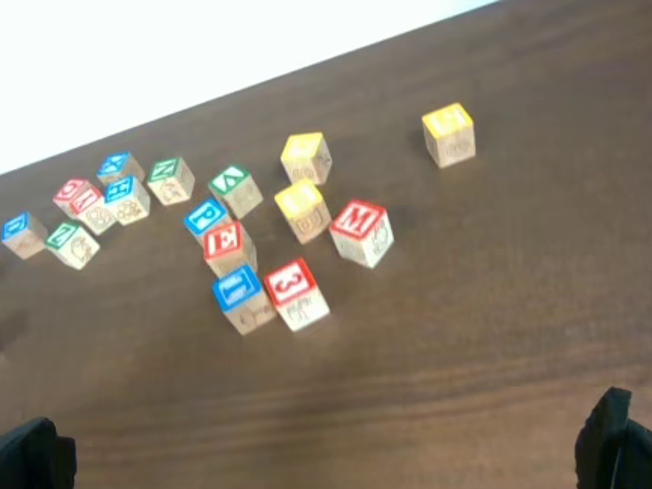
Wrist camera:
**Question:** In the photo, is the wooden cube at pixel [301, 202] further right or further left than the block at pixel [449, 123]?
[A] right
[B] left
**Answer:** [B]

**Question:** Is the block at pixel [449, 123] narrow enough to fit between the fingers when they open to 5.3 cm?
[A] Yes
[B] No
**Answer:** [A]

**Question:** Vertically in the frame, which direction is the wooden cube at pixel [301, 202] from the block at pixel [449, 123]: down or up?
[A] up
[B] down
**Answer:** [B]

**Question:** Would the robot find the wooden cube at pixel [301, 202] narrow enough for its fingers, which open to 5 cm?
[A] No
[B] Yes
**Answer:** [B]

